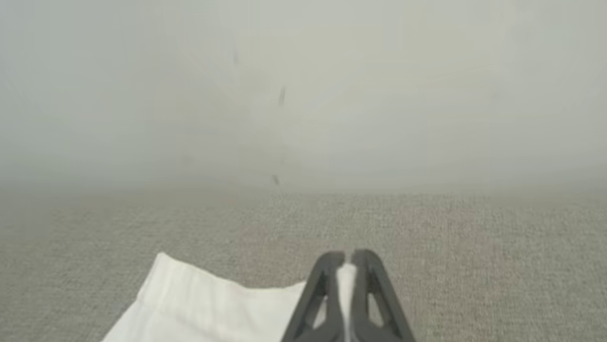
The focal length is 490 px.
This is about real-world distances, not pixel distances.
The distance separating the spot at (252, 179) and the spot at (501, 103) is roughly 23.8 cm.
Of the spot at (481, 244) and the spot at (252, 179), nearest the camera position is the spot at (481, 244).
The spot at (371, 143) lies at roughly 42.6 cm from the camera.
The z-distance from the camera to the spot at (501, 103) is 37.4 cm.
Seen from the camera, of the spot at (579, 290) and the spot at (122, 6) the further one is the spot at (122, 6).
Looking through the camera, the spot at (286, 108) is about 43.1 cm away.
